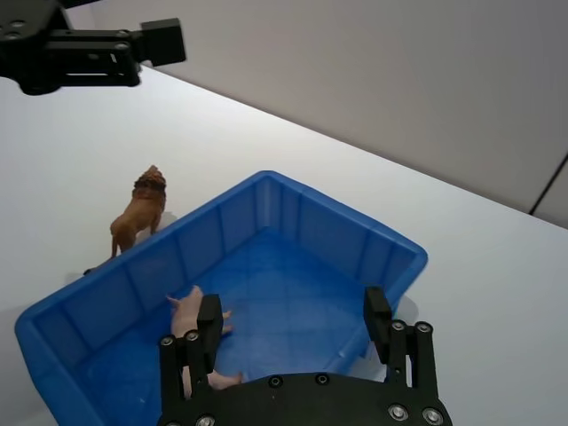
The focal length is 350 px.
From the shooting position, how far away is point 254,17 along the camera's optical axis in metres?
0.54

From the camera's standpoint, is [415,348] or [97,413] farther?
[97,413]

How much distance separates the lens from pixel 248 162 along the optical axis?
49.9 centimetres

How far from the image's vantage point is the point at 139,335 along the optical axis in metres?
0.29

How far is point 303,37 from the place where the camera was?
0.51 metres

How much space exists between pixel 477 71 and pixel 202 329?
412 millimetres

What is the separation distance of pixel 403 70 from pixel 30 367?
1.562 feet

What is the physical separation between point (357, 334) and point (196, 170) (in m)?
0.34

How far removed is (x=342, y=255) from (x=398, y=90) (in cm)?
26.2

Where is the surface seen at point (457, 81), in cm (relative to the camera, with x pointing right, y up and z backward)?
(20.9, 15.8, -41.3)

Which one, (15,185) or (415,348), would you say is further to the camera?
(15,185)

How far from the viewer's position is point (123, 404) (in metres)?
0.25

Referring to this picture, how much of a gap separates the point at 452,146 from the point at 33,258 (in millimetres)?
509

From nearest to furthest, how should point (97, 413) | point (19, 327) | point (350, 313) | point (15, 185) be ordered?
1. point (97, 413)
2. point (19, 327)
3. point (350, 313)
4. point (15, 185)

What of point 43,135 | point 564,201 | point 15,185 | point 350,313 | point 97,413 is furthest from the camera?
point 43,135

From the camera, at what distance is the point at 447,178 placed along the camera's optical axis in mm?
480

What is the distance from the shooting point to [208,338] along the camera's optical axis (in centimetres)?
15.0

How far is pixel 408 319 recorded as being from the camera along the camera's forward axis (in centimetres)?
30.8

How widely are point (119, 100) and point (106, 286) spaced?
0.48 meters

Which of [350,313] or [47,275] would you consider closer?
[350,313]

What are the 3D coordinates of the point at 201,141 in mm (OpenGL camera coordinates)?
(-125, 110, -536)

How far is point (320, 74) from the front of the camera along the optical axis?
0.53m

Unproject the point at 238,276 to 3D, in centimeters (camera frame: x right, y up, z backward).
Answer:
(-4.2, -6.0, -33.5)
